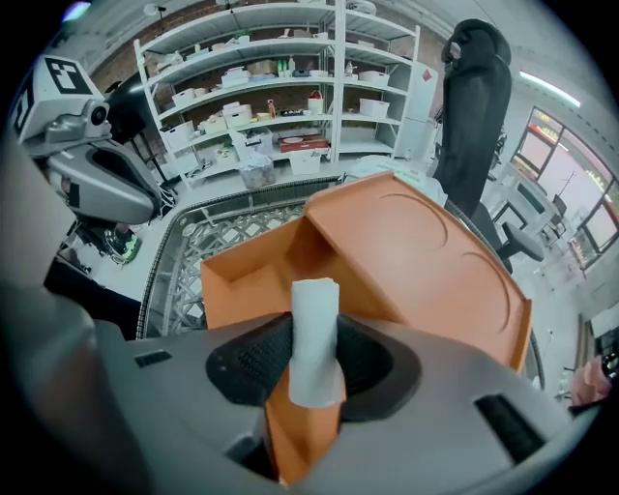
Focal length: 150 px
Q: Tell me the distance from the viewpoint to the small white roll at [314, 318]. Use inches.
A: Approx. 3.4 in.
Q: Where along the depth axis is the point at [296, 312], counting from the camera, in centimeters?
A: Approx. 9.1 cm.
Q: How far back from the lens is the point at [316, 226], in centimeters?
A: Approx. 13.1 cm.
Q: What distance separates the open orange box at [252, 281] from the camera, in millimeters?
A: Approx. 166 mm.
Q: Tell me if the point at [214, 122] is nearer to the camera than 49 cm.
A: No.
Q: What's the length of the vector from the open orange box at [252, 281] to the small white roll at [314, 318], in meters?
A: Approx. 0.109 m.
